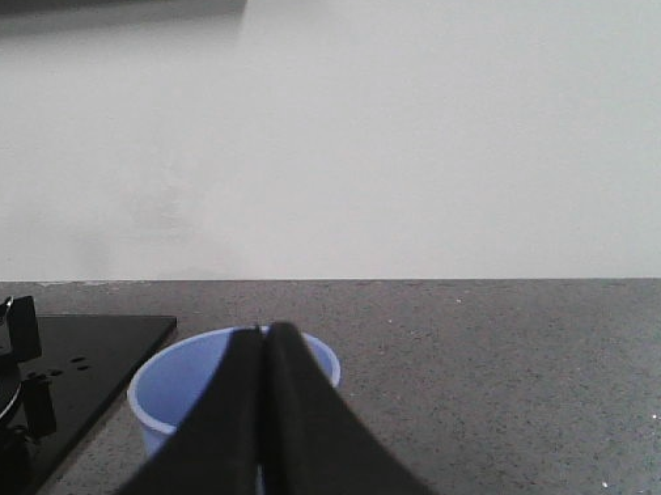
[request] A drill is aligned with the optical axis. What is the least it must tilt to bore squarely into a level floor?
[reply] 71°
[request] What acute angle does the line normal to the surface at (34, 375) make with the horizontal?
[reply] 88°
